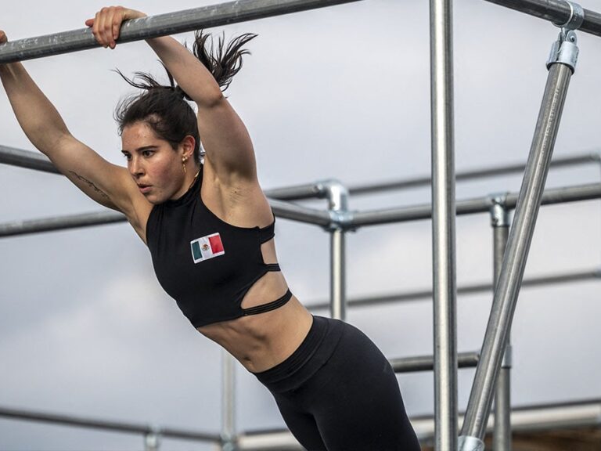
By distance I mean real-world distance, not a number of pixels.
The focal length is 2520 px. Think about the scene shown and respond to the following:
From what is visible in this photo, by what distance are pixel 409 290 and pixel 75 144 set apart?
14.4 ft

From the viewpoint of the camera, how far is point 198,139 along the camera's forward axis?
17.4ft

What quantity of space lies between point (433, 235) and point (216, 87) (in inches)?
29.0

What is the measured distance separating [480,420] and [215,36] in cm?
615

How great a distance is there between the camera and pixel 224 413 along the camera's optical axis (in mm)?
9726

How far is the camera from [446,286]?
4079 mm

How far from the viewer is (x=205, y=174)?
200 inches

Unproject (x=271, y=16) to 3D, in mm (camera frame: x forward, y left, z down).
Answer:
(4492, 51, -373)

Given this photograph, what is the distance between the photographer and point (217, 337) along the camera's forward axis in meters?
5.23

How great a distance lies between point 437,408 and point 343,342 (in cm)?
116

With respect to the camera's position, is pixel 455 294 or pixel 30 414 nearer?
pixel 455 294

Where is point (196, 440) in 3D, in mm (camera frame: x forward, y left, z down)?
(10038, 413, 856)

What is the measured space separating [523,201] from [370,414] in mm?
683

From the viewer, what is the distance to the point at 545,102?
477 cm

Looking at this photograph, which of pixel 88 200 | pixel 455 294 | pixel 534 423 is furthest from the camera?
pixel 88 200

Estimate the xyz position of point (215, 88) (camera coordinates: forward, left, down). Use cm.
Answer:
(468, 16, -26)

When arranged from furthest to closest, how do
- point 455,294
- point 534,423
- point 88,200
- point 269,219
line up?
1. point 88,200
2. point 534,423
3. point 269,219
4. point 455,294

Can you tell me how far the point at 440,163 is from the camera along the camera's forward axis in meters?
4.12

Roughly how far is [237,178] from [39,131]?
0.76 m

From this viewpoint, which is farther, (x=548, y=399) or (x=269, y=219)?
(x=548, y=399)

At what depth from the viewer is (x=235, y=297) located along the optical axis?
5.06 meters

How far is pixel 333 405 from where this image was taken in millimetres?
5153
